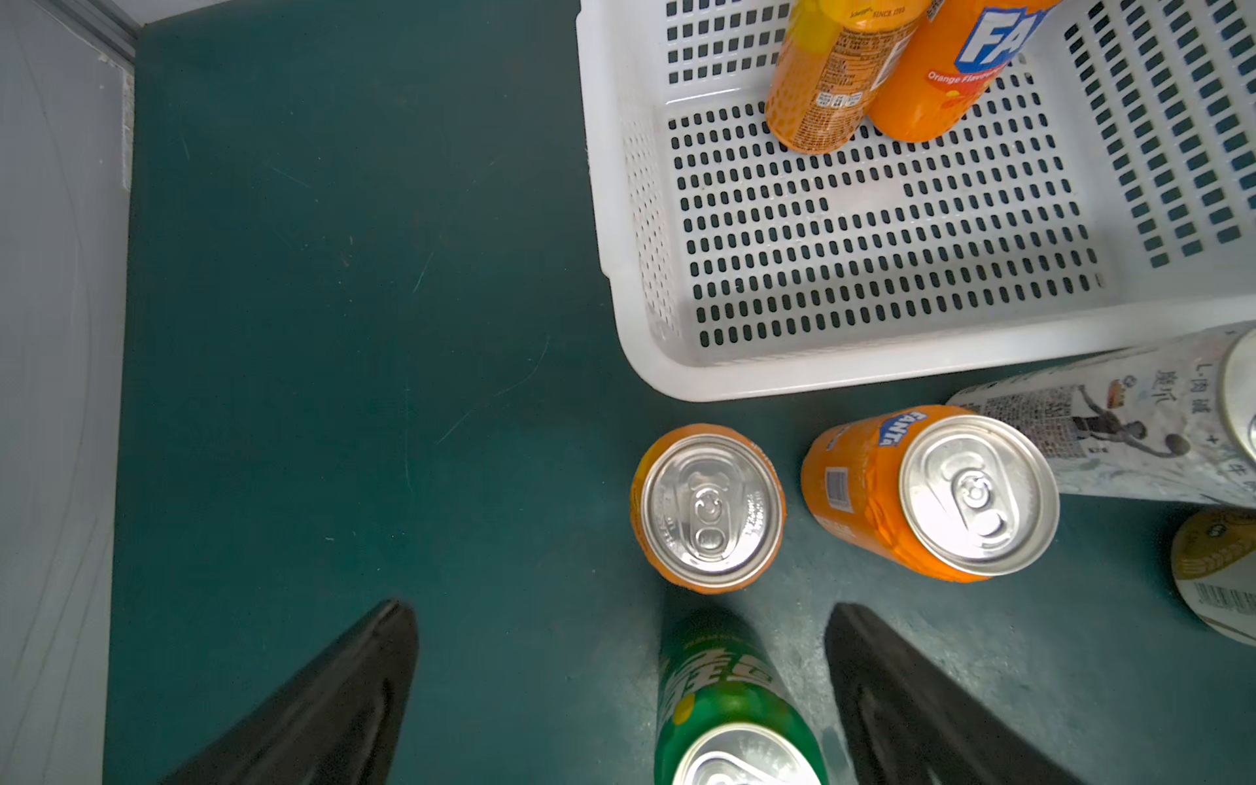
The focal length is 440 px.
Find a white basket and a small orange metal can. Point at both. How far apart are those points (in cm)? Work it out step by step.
White basket: at (1057, 233), depth ≈ 27.7 cm
Small orange metal can: at (708, 497), depth ≈ 17.2 cm
Gap in the image plane ≈ 27.5 cm
Depth gap = 27.7 - 17.2 = 10.5 cm
Distance = √(gap in the image plane² + depth gap²) = √(27.5² + 10.5²) = 29.4 cm
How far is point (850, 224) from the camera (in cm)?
29.8
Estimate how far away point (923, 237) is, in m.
0.292
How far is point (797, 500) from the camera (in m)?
0.273
